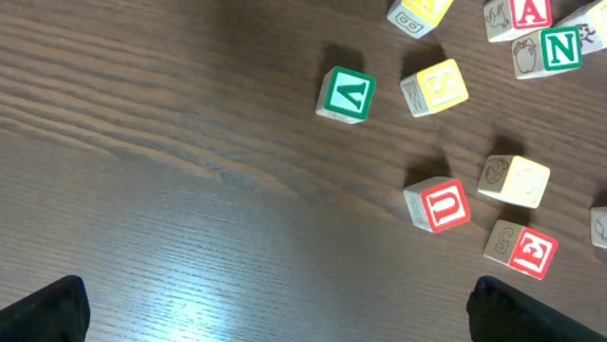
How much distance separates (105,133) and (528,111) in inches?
12.54

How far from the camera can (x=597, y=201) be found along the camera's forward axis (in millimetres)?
328

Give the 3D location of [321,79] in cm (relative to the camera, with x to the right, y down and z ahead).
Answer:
(1.3, -6.7, 29.1)

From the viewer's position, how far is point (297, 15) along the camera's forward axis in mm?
287

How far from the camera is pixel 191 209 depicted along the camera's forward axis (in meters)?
0.281

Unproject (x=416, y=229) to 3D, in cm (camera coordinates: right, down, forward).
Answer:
(8.5, 4.4, 30.7)

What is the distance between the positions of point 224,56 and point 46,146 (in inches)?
5.54

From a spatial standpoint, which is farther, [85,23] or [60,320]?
[85,23]

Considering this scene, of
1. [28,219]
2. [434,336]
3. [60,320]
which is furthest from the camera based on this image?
[434,336]

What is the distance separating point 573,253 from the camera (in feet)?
1.072

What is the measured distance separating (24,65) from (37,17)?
0.034 meters

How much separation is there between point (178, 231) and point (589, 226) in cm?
31.9

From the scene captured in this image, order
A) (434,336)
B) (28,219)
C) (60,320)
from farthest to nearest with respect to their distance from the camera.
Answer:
(434,336), (28,219), (60,320)

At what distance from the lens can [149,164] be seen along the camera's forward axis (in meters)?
0.275

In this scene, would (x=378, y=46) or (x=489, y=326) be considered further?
(x=378, y=46)

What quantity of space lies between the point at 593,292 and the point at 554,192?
0.087 m

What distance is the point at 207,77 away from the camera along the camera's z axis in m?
0.279

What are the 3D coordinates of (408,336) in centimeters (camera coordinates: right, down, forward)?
(7.9, 12.6, 30.9)

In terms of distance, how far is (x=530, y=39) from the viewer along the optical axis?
290 mm

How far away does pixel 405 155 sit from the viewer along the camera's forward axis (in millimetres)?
303

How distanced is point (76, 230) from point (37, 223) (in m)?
0.027

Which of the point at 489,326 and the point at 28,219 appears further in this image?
the point at 28,219

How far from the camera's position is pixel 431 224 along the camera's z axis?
27.7cm
